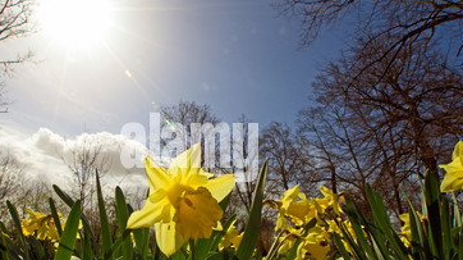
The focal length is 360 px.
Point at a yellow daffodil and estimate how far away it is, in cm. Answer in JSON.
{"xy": [182, 201], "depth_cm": 31.9}
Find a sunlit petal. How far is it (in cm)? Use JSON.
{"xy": [168, 238], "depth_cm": 32.2}
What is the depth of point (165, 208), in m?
0.322
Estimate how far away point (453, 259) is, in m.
0.450
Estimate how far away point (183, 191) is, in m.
0.320
